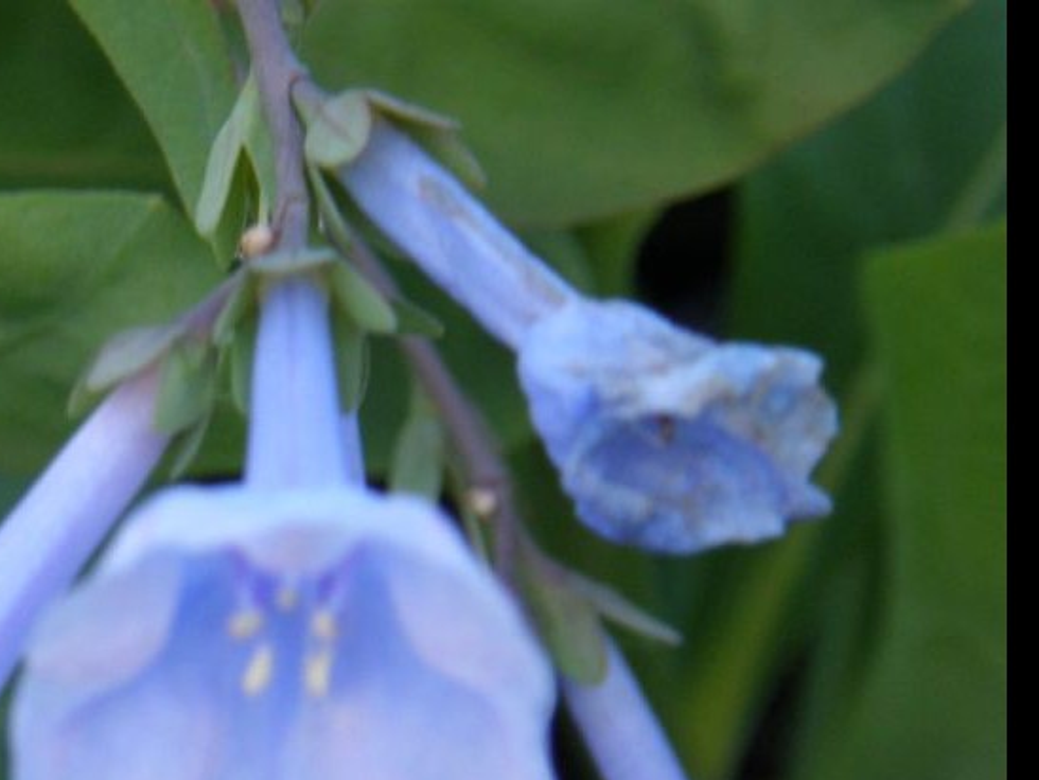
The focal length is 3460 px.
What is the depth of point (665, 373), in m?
0.115
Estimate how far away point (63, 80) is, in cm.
15.9
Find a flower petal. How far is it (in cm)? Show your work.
Pixel: (286, 727)
Endpoints: (14, 722), (545, 739)
Apparent size = sqrt((545 - 14)**2 + (739 - 722)**2) = 531 px
Physical size ~ 1.7 cm
Distance from the camera = focal length * physical size / apparent size = 3460 * 1.7 / 531 = 11.1 cm
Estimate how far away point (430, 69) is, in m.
0.147
